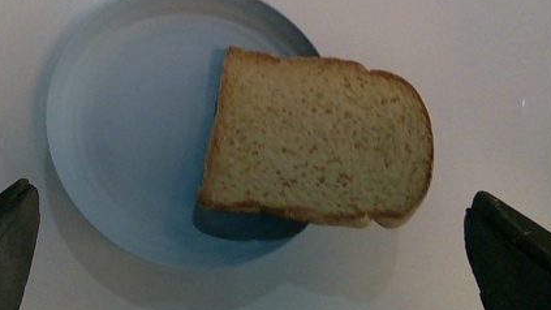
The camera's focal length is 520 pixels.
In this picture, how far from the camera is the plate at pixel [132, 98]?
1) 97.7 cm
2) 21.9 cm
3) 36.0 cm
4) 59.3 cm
3
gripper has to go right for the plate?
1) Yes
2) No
2
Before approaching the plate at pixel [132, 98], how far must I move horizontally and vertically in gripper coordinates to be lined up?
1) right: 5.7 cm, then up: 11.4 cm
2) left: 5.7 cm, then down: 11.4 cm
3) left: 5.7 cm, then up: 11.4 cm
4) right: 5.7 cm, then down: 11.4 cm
2
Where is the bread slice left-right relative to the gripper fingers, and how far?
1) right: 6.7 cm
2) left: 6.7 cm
1
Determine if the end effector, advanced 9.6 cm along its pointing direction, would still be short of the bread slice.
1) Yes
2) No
1
